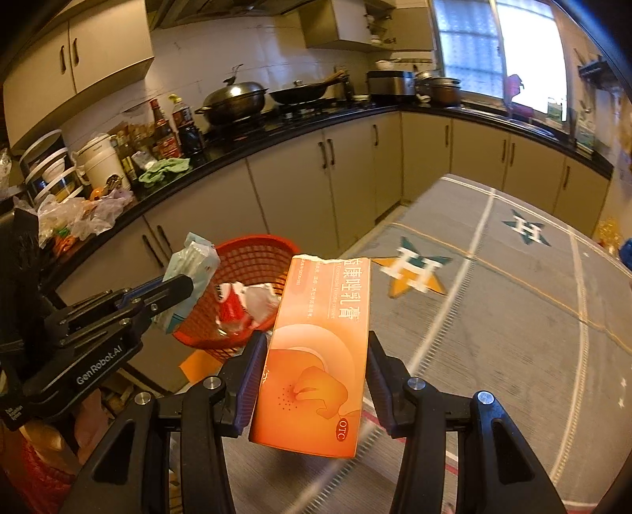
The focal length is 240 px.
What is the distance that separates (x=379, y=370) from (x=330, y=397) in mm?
23

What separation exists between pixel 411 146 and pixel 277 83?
3.118ft

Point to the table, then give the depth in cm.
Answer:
(514, 316), 20.1 cm

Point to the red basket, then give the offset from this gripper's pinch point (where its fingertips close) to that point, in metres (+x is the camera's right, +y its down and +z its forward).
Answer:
(253, 257), offset (-0.098, -0.062, 0.266)

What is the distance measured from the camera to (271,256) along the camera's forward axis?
382 millimetres

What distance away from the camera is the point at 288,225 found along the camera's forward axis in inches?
40.15

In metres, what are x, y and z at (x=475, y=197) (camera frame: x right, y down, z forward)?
(0.327, -0.151, 0.384)

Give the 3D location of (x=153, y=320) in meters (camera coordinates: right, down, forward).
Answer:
(-0.120, 0.036, 0.153)

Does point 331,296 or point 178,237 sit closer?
point 331,296

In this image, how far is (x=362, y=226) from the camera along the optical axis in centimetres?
145.2

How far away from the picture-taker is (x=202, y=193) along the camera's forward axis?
687 millimetres

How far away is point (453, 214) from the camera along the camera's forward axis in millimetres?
351

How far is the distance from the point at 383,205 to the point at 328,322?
1569 mm

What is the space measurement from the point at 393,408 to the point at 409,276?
227mm

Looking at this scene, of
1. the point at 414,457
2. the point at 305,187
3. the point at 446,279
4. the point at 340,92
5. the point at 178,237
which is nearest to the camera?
the point at 414,457

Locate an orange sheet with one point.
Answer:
[198, 364]

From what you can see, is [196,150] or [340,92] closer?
[196,150]

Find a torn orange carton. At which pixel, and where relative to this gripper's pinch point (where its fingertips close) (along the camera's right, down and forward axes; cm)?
(320, 356), offset (0.3, 0.0, -2.8)

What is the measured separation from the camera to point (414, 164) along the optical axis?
55.85 inches

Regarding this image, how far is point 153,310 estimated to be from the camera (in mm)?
134

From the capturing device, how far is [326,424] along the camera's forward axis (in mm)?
83
